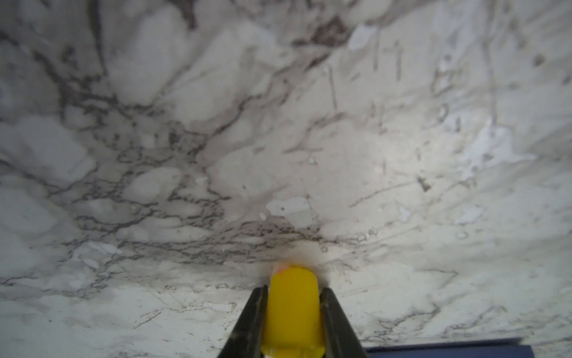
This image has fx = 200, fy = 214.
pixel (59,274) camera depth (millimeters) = 107
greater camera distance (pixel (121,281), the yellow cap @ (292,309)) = pixel (121,281)
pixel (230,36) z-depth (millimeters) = 45
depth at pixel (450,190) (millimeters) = 62
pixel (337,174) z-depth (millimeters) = 62
